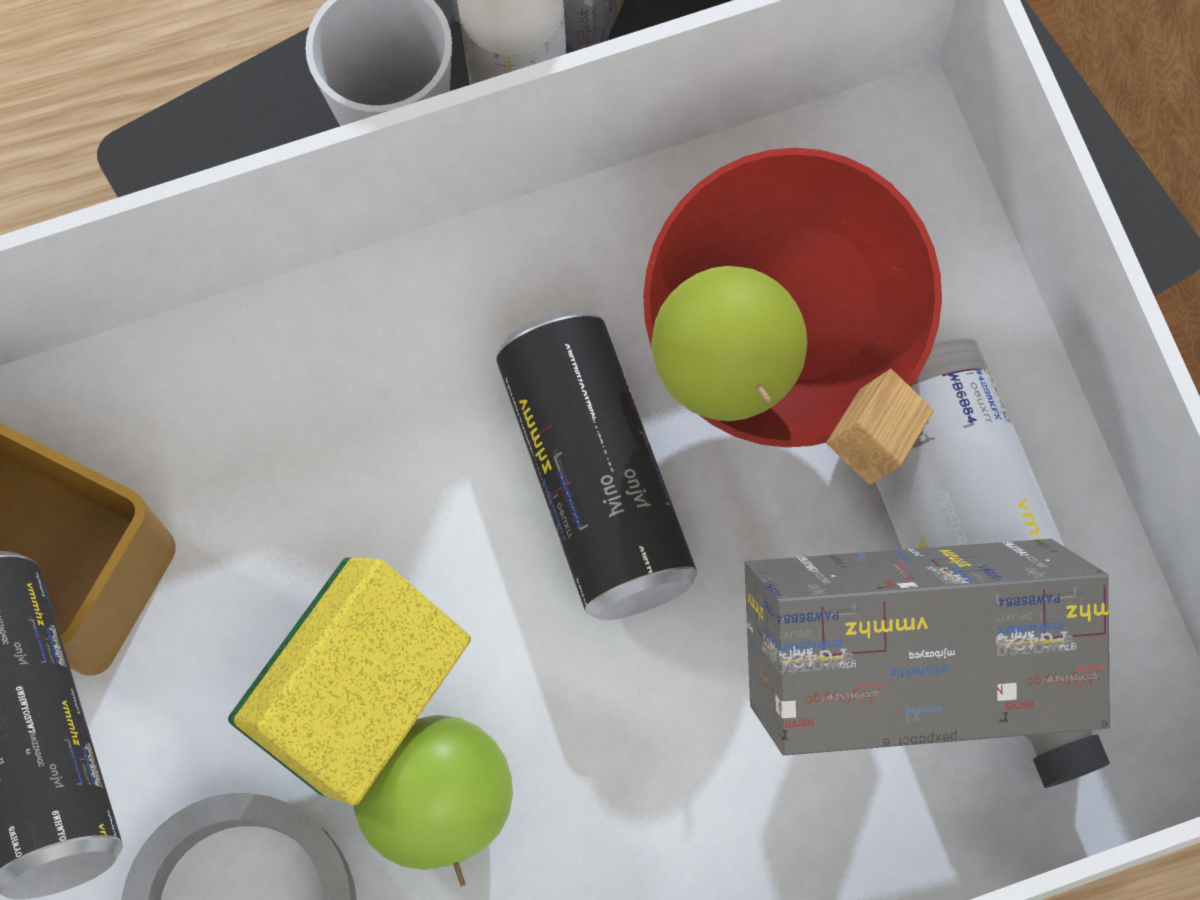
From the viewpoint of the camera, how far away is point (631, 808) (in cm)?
95.8

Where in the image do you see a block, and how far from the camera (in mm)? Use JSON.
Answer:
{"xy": [880, 427], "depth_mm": 889}

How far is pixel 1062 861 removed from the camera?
0.950 m

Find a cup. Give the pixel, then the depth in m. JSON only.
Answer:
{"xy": [378, 55], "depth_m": 1.019}

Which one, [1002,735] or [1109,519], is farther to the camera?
[1109,519]

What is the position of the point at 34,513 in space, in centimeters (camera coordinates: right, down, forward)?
(-26.2, 2.9, 99.8)

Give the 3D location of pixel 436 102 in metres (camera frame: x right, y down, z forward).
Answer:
(-0.071, -0.150, 0.930)

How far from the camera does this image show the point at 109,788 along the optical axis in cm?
96.4

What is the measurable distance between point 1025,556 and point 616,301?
0.253 m

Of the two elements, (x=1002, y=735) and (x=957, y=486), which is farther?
(x=957, y=486)

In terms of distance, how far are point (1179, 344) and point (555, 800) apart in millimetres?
1119

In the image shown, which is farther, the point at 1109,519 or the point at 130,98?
the point at 130,98

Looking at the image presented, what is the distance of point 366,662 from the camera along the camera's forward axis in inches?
35.04

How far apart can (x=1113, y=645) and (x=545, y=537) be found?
0.864ft

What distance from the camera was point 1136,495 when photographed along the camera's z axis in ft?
3.235

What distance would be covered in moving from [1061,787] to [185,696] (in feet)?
1.298

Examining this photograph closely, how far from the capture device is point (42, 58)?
107.2 cm

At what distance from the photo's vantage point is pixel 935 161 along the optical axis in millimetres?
1047

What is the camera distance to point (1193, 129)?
1.763 m
